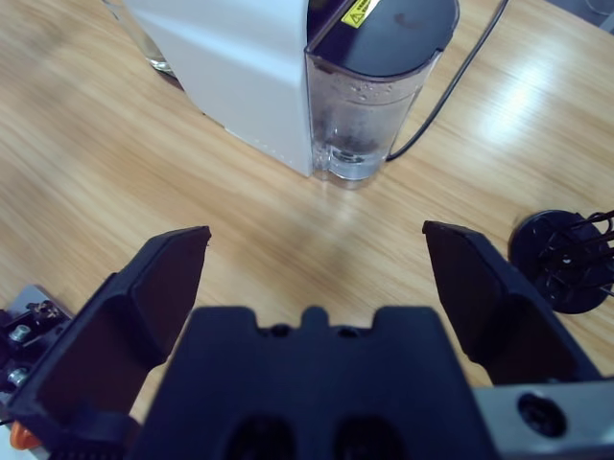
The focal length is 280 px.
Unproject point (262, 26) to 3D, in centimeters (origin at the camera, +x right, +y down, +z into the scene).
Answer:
(-3.2, -13.3, 17.3)

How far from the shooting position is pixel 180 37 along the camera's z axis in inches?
9.07

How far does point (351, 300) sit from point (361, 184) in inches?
5.05

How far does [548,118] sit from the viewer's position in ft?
1.130

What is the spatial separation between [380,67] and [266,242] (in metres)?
0.205

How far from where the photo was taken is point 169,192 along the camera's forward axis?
336 millimetres

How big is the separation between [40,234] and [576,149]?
644 mm

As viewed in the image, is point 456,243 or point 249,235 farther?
point 249,235

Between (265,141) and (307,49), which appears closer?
(307,49)

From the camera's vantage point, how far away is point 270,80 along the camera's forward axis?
0.209 metres

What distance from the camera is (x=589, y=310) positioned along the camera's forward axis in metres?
0.285

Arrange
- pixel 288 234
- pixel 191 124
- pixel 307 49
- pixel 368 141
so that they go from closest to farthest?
pixel 307 49
pixel 368 141
pixel 288 234
pixel 191 124

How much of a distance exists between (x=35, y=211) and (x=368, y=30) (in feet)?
1.356

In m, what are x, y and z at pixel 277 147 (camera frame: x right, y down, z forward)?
(-0.039, -0.102, 0.303)

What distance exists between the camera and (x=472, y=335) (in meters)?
0.085

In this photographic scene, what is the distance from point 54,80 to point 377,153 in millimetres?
459

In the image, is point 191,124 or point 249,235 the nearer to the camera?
point 249,235

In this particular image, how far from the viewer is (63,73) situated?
15.07 inches

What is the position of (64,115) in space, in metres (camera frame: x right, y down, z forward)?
(-0.328, -0.168, 0.366)

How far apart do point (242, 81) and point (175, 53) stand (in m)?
0.085

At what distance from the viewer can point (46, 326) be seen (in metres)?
0.279

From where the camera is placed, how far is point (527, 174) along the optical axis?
32.8 cm

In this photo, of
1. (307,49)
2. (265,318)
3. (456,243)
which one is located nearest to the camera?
(456,243)
